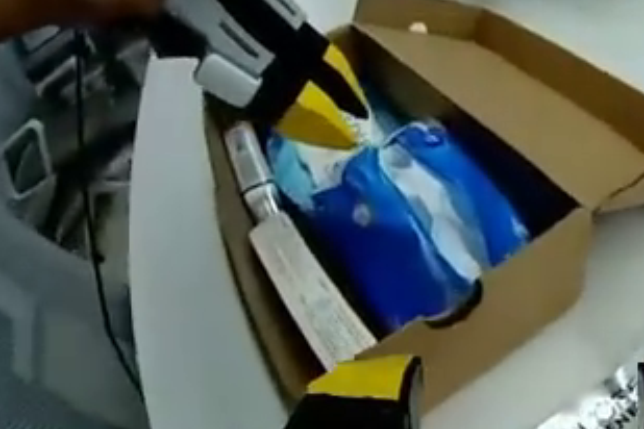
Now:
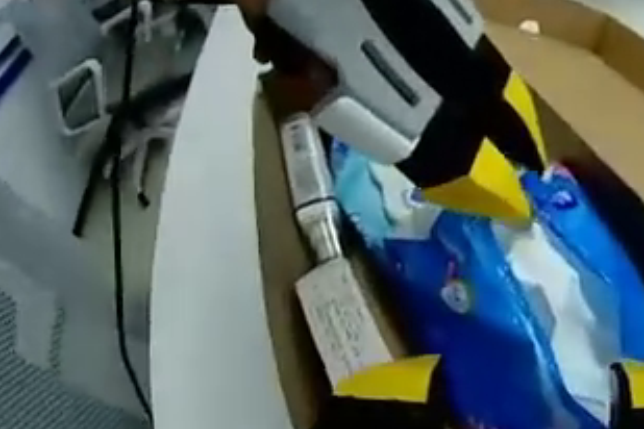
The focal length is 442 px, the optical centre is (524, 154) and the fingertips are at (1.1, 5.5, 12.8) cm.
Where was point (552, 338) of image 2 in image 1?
[431, 230]
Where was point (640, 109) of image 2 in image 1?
[512, 78]
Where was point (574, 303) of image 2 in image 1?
[444, 208]
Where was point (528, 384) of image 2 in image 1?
[417, 264]
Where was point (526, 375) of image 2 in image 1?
[415, 259]
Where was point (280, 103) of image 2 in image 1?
[220, 116]
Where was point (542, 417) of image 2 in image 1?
[432, 290]
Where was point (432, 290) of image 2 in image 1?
[345, 216]
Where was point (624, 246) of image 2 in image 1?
[483, 169]
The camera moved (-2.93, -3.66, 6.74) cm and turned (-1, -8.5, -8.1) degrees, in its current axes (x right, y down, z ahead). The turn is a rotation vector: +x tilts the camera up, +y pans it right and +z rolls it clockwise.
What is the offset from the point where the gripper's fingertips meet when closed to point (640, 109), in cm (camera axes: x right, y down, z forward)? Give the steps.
In image 1: (512, 78)
Lens distortion: too large to triangulate
Estimated depth ≈ 32.0 cm
Right of the camera ≈ 8.6 cm
Down from the camera ≈ -3.4 cm
Offset = (right, down, depth) − fingertips = (8.6, -3.4, 32.0) − (1.1, 5.5, 12.8) = (7.5, -8.9, 19.2) cm
Between the fingers? no
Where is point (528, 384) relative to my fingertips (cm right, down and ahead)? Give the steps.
In image 1: (417, 264)
Lens distortion: too large to triangulate
Estimated depth ≈ 14.3 cm
Right of the camera ≈ 0.1 cm
Down from the camera ≈ 8.2 cm
Offset = (right, down, depth) − fingertips = (0.1, 8.2, 14.3) − (1.1, 5.5, 12.8) = (-1.0, 2.7, 1.5) cm
Between the fingers? no
